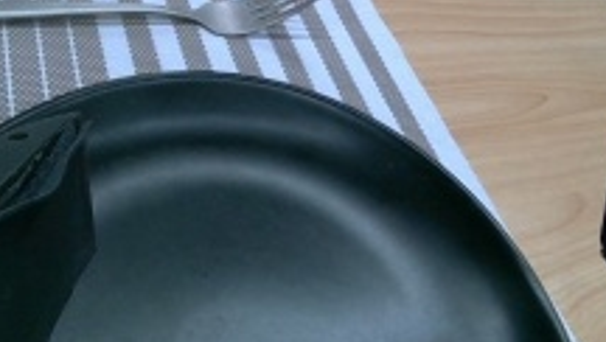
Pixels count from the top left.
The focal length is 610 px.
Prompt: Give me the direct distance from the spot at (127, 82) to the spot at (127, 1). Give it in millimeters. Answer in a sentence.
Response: They're about 86 millimetres apart.

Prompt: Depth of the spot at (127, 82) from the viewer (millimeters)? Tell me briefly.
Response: Depth: 209 millimetres.

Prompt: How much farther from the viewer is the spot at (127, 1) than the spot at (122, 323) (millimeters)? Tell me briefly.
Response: Roughly 89 millimetres farther from the camera.

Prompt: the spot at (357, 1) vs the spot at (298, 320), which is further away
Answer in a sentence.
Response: The farther one is the spot at (357, 1).

